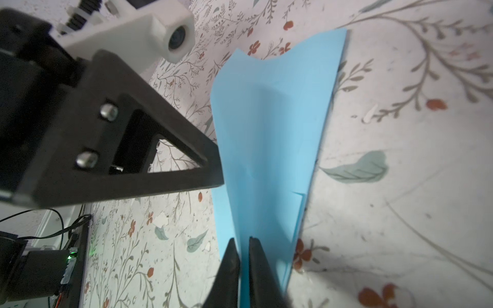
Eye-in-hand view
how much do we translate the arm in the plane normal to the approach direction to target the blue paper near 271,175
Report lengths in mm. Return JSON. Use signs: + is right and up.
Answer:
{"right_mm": 17, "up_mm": 26}
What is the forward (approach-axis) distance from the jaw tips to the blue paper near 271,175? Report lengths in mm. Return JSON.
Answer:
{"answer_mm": 27}
